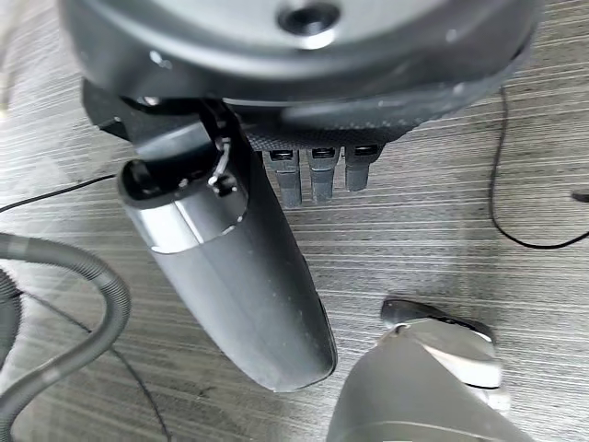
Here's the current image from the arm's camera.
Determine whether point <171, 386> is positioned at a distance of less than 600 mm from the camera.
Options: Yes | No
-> No
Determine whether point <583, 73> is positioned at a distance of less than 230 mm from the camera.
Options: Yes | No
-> No
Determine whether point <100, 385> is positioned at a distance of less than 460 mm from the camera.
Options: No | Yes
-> No
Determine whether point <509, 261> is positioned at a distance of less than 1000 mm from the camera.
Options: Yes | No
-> Yes
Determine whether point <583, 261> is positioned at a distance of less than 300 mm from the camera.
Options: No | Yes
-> No
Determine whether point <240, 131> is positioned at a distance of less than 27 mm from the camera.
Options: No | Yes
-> No
